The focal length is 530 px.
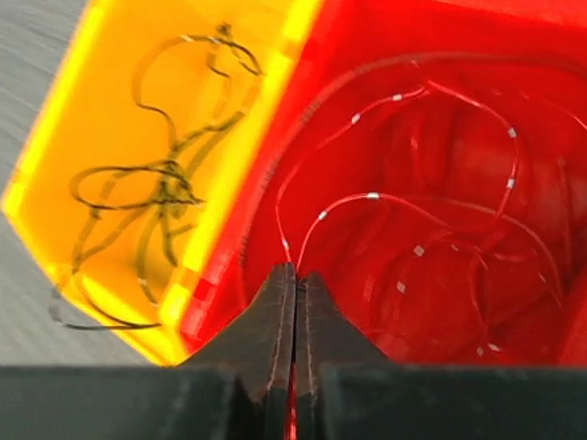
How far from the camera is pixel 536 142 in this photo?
0.642ft

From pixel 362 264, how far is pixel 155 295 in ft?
0.34

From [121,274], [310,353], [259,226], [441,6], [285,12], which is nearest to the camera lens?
[310,353]

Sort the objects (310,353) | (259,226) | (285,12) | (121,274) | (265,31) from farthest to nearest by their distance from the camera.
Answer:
(121,274), (265,31), (285,12), (259,226), (310,353)

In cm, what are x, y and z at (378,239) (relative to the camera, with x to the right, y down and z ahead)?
(3.7, 0.8, 22.8)

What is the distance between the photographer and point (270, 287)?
0.13 m

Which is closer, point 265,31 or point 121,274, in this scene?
point 265,31

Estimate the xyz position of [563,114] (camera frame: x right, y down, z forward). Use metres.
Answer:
(0.092, -0.036, 0.176)

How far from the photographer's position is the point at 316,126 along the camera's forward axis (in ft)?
0.61

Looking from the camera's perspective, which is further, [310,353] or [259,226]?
[259,226]

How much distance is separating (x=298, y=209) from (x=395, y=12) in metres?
0.07

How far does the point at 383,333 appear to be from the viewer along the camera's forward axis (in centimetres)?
22.0

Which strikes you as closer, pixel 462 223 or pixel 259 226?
pixel 259 226

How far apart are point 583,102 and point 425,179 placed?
0.228ft

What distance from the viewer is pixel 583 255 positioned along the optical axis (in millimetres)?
184

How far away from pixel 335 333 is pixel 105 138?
200mm

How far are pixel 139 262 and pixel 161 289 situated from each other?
2.4 centimetres

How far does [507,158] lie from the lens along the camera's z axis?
0.21m

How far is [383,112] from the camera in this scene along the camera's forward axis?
0.676 ft

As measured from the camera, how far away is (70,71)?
23.8 centimetres

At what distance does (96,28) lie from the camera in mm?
236

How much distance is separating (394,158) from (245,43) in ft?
0.35

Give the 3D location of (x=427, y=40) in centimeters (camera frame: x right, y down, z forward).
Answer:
(4.6, -6.1, 17.7)
